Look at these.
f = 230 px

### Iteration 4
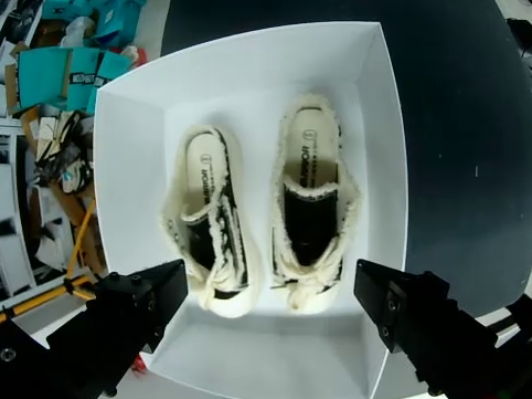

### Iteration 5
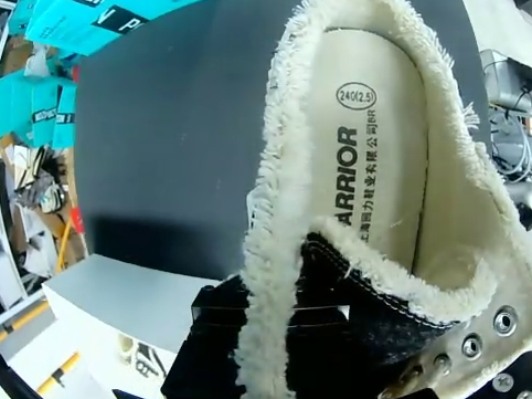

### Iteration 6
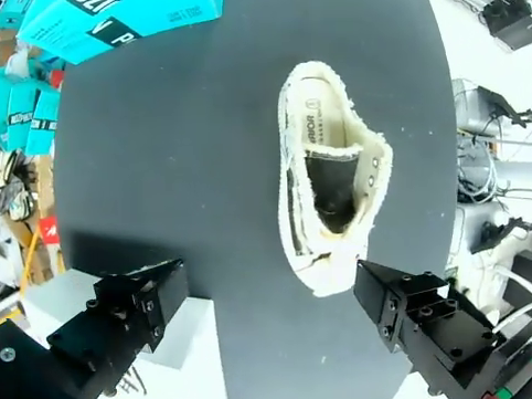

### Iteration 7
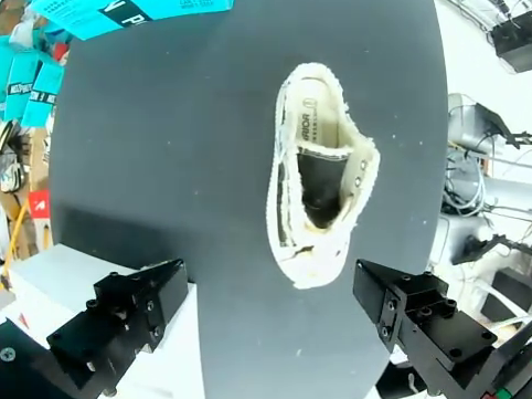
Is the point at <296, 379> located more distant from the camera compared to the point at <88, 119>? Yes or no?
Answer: yes
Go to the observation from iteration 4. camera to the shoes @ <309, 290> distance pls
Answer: 23.1 centimeters
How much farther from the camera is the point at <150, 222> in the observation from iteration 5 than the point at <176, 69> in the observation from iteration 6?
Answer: 4.8 centimeters
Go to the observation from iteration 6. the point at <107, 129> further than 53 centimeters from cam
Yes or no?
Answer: no
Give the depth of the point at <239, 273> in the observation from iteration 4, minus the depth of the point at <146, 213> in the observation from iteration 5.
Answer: -4.8 centimeters
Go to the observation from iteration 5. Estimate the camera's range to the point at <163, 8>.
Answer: 22.3 centimeters
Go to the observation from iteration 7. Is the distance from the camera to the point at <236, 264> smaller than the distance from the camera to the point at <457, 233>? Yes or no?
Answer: yes
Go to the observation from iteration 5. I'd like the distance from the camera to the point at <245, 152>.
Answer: 26.8 centimeters
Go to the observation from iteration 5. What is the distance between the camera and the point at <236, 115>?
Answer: 26.1 centimeters
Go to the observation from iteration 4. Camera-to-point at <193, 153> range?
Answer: 28.7 centimeters
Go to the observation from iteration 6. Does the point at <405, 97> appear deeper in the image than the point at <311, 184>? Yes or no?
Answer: yes
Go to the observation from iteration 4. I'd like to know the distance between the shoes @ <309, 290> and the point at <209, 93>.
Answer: 27.3 centimeters
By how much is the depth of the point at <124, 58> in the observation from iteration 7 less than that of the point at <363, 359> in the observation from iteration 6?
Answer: 5.8 centimeters
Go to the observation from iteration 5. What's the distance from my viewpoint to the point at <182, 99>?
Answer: 26.6 centimeters
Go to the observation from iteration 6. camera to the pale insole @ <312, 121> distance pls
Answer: 24.8 centimeters
